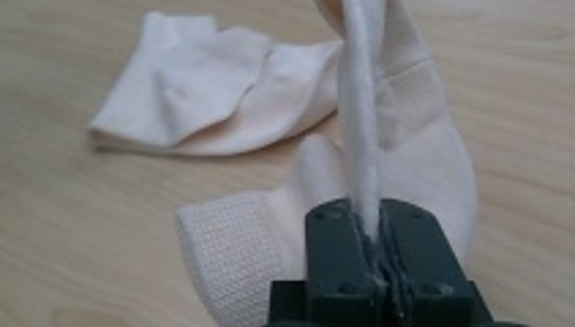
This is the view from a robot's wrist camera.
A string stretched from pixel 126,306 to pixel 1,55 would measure 21 cm.
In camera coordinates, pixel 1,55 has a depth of 34 cm.
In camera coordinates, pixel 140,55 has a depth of 29 cm.
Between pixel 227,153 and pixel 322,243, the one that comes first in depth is pixel 322,243.
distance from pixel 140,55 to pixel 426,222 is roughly 22 cm
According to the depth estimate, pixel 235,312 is 12 cm from the camera.
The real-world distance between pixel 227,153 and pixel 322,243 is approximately 16 cm.
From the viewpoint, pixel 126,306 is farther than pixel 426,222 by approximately 11 cm.
